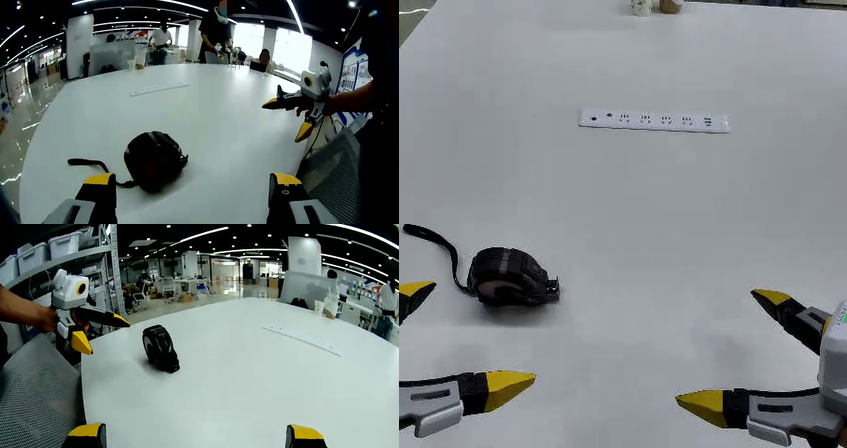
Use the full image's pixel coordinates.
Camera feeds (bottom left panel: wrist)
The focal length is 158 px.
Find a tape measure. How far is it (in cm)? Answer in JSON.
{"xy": [159, 348], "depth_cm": 31.2}
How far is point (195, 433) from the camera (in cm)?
19.0
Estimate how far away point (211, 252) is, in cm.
498.7
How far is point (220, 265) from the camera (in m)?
4.961
